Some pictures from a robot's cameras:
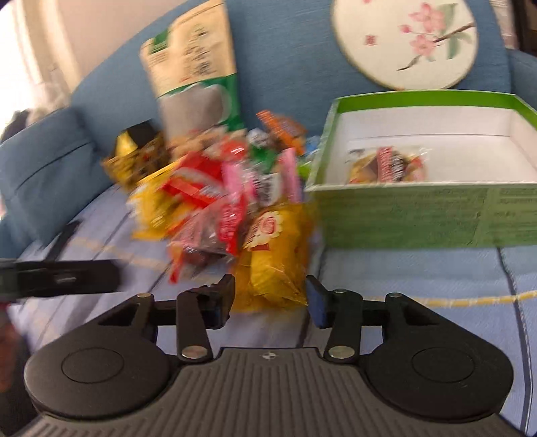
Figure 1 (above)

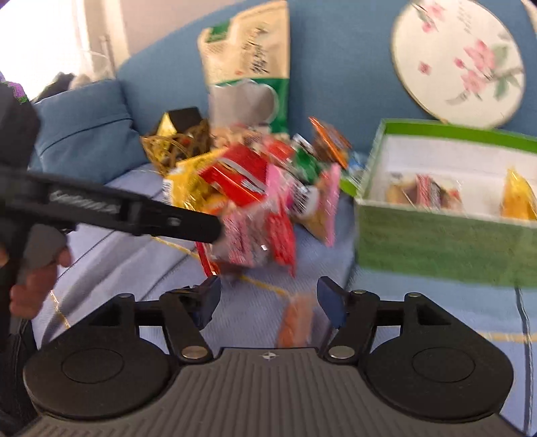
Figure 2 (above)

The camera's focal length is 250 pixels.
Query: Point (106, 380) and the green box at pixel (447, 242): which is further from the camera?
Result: the green box at pixel (447, 242)
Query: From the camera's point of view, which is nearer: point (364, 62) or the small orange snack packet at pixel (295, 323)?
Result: the small orange snack packet at pixel (295, 323)
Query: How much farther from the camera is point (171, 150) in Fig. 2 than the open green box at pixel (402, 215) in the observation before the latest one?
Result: 25.1 centimeters
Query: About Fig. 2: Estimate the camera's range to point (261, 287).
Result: ~20.0 centimeters
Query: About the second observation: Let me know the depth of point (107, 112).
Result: ~51.6 centimeters
